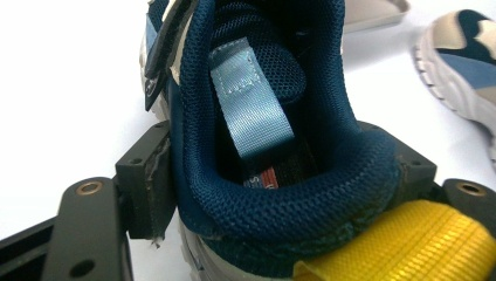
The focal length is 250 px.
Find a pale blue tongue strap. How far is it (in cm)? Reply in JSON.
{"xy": [259, 127], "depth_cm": 8.0}
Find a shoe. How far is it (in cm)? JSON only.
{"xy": [280, 199], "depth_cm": 6.1}
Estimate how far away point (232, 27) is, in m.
0.091
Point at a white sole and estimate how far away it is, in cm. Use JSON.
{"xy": [449, 88], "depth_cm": 25.6}
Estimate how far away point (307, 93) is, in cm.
9.0
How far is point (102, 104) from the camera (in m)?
0.221
